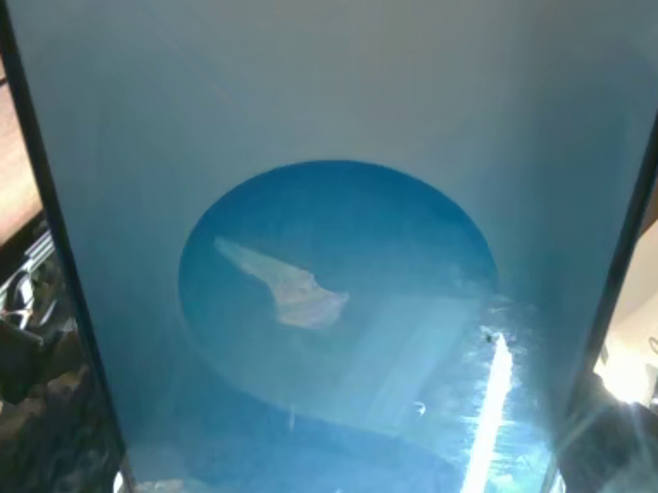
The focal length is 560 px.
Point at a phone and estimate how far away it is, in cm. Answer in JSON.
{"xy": [347, 85], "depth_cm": 6.5}
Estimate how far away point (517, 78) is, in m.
0.063
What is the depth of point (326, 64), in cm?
6.4
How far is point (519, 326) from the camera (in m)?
0.079
